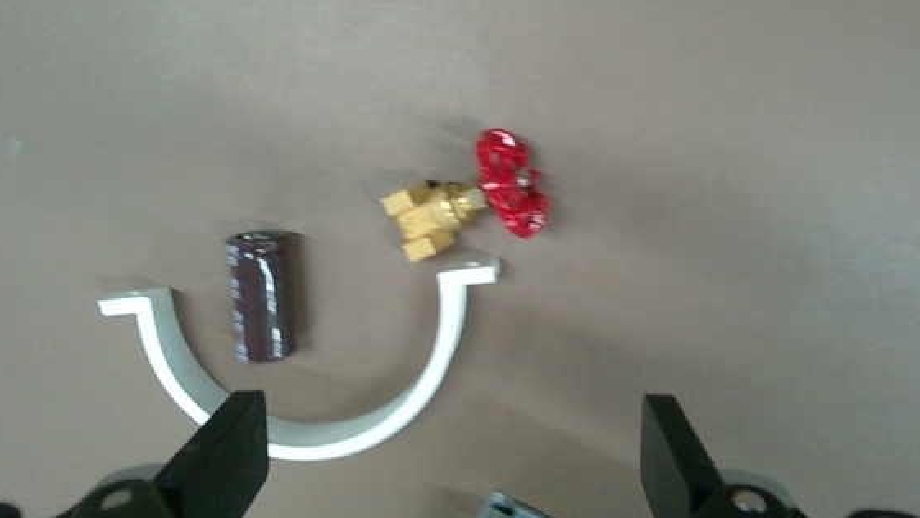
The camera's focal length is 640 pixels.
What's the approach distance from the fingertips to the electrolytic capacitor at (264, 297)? 142 millimeters
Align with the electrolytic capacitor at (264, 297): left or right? Left
